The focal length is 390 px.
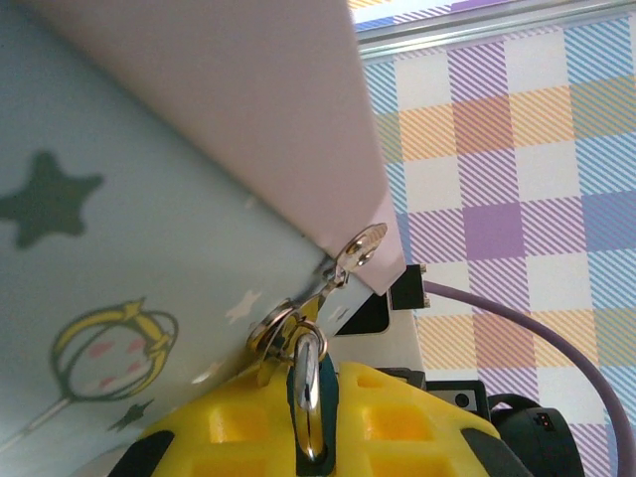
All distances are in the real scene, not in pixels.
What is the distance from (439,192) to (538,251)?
18.1cm

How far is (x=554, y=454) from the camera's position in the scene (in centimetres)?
20.7

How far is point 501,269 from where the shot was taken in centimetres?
63.1

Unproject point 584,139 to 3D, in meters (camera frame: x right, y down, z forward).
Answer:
(0.430, -0.158, 0.609)

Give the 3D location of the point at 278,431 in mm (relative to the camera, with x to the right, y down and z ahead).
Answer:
(-6, 32, 65)

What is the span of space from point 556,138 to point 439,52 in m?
0.24

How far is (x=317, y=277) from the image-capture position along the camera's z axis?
87 millimetres

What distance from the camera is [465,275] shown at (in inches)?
25.33

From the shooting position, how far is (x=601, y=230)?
60.0 cm

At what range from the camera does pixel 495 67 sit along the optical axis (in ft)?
2.11

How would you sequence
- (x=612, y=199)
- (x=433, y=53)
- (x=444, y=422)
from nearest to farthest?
1. (x=444, y=422)
2. (x=612, y=199)
3. (x=433, y=53)

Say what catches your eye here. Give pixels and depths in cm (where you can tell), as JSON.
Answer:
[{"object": "pale blue tin", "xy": [118, 230]}, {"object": "padlock", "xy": [309, 397], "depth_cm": 7.2}]

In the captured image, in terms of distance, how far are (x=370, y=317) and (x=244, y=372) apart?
0.12 meters

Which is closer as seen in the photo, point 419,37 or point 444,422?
point 444,422

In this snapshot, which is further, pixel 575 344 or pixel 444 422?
pixel 575 344

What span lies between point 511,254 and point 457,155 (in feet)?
0.61

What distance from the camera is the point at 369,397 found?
7.2 cm

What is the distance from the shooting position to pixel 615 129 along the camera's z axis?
0.60 m
